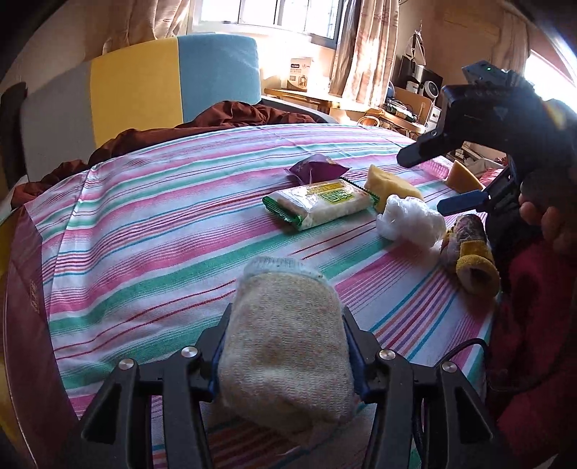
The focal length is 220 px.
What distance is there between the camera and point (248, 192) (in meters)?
0.22

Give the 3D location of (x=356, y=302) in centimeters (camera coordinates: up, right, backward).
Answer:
(-3.3, 4.6, -13.9)

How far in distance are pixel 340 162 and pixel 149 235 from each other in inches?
11.37

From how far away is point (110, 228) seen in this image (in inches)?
6.41

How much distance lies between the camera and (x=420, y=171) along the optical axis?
1.219ft

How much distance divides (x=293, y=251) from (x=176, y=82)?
90.5 centimetres

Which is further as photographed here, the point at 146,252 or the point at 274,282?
the point at 146,252

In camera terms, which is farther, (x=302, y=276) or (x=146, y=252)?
(x=146, y=252)

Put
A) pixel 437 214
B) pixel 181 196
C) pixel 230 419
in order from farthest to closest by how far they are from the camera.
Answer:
1. pixel 181 196
2. pixel 437 214
3. pixel 230 419

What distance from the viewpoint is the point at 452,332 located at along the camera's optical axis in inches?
4.78

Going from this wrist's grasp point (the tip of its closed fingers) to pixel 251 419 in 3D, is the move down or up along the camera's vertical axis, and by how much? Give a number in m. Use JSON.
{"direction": "down", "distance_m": 0.029}

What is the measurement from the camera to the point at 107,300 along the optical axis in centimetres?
11.4

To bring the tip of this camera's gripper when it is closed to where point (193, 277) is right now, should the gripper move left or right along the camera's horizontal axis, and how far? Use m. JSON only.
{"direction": "left", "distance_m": 0.062}

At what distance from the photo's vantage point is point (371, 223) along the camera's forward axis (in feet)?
0.68

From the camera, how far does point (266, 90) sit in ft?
3.48

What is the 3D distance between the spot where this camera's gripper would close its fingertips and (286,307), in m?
0.04

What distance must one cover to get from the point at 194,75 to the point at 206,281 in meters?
0.93

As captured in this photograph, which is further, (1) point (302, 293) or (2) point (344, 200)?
(2) point (344, 200)

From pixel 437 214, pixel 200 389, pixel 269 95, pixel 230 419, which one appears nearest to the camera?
pixel 200 389

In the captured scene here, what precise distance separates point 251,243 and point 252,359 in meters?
0.11

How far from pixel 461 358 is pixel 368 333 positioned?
3.81 inches

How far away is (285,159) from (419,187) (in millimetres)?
220

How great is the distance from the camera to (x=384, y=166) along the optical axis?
344mm

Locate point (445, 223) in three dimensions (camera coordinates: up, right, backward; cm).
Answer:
(2.8, 15.1, -17.1)

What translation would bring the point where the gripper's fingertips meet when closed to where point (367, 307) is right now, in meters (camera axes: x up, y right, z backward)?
(-0.002, 0.053, -0.006)

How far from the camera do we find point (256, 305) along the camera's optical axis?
0.09m

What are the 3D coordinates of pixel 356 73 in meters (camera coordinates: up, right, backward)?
(1.303, 0.501, -1.158)
